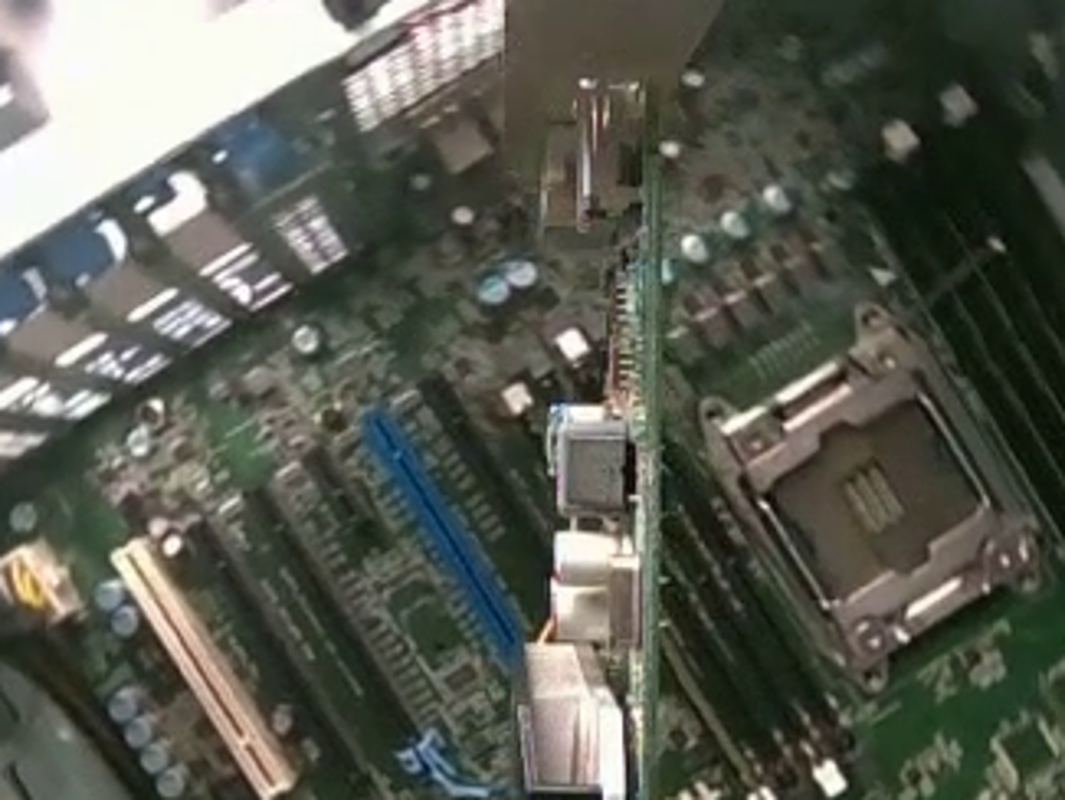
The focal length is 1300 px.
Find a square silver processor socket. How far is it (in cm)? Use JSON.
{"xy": [860, 477], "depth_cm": 39.1}
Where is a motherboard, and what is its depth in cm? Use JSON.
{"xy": [974, 650], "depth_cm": 39.4}
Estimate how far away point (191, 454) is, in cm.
38.8
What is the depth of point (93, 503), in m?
0.39
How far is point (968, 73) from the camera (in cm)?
38.3
